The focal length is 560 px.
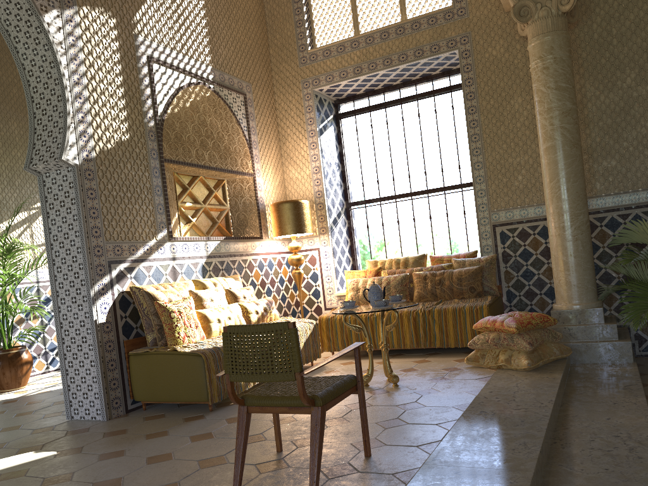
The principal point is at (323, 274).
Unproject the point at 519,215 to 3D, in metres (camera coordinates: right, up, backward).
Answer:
(3.23, 0.97, -9.26)

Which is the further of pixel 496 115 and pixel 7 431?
pixel 496 115

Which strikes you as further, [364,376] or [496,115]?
[496,115]

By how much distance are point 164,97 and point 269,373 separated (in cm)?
578

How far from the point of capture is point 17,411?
8049 millimetres

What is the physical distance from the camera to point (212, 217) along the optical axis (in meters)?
9.44

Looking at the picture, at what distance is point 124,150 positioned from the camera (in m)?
7.48

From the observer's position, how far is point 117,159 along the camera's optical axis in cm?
734

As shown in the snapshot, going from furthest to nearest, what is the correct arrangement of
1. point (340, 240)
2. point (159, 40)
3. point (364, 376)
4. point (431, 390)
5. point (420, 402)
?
point (340, 240) → point (159, 40) → point (364, 376) → point (431, 390) → point (420, 402)

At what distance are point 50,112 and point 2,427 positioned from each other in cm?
399

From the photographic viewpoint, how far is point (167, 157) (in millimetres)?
8182

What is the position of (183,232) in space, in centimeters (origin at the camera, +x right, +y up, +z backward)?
(-220, 65, -875)

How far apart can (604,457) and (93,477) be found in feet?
13.8

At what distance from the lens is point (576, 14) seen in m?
8.41

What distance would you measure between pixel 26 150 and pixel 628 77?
11.4 metres

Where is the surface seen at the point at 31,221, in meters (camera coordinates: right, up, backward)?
(-6.14, 1.10, -11.76)

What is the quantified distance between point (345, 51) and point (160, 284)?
5758 millimetres

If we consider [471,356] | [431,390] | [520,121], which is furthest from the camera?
[520,121]

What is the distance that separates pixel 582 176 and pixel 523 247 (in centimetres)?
158

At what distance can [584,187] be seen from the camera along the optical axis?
813 cm

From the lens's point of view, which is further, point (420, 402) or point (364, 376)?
point (364, 376)

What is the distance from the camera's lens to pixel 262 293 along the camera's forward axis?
1010 cm

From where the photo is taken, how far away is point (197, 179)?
9149 mm
